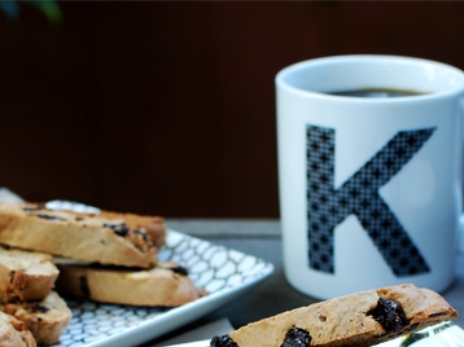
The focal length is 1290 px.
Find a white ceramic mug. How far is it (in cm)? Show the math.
Pixel: (381, 172)
Edges: (319, 297), (436, 64)
Size in pixels = sqrt((436 - 319)**2 + (297 - 64)**2) = 261 px
True size ~ 11.5 cm
Distance = focal length * true size / size in pixels = 1290 * 11.5 / 261 = 56.8 cm
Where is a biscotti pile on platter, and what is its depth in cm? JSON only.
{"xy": [4, 290], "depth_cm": 54.3}
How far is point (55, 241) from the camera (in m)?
0.56
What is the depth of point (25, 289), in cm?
53.5
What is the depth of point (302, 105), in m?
0.56
